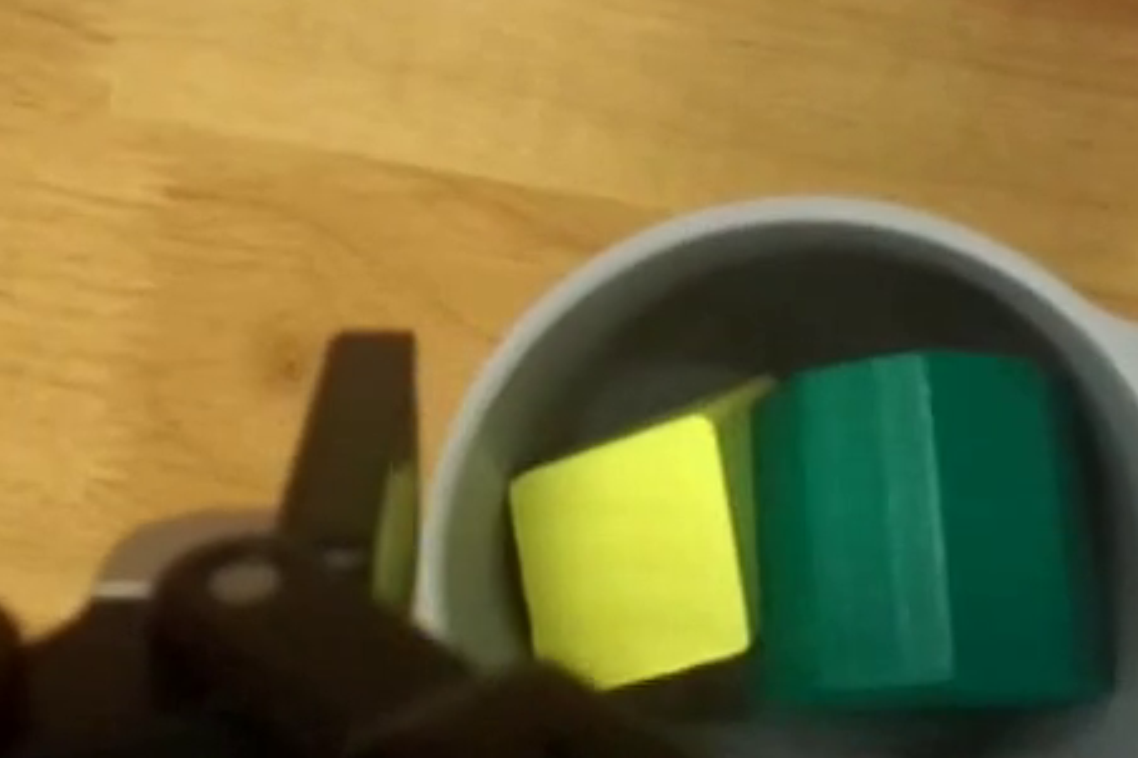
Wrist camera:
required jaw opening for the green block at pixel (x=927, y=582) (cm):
3.8
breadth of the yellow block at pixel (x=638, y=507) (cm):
3.0
